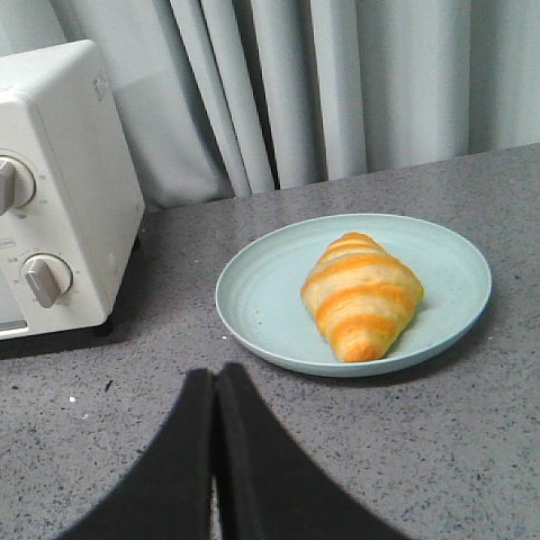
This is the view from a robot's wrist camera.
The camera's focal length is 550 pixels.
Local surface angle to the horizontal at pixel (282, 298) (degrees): 2
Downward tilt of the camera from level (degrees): 32
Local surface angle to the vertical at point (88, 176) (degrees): 0
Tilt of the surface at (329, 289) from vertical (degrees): 55
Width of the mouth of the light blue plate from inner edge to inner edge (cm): 19.5
